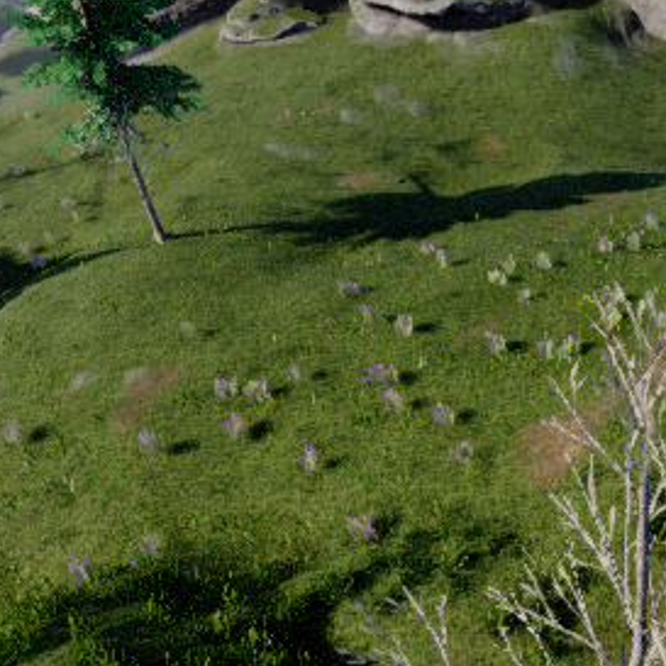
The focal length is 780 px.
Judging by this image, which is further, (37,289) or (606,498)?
(37,289)

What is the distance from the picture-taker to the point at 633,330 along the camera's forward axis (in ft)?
60.5

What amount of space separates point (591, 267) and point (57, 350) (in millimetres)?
16117

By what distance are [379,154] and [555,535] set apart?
25.3 meters

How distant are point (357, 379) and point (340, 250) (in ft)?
34.3

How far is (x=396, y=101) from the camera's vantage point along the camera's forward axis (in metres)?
40.8

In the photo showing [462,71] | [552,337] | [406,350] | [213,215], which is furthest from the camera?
[462,71]

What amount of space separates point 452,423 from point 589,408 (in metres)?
3.05

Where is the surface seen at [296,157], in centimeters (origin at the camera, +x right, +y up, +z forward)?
(-141, 814, 3653)

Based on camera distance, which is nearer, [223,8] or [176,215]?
[176,215]

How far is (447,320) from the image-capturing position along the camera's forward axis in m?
21.6

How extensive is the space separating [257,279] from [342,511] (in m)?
12.0

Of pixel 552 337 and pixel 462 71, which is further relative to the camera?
pixel 462 71

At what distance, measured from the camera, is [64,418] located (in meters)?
21.6

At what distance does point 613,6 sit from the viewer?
45.4 meters

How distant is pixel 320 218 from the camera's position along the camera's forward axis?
102 ft

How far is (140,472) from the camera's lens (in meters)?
19.0

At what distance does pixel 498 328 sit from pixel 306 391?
5.37 metres

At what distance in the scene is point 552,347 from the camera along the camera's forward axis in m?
19.0

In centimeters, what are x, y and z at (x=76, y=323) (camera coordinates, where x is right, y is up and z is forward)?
(-762, 34, 2557)

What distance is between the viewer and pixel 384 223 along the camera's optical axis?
30.5m

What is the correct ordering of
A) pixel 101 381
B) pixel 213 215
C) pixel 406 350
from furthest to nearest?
1. pixel 213 215
2. pixel 101 381
3. pixel 406 350

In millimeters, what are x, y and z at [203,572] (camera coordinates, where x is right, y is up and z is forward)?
(-2296, -4495, 15377)
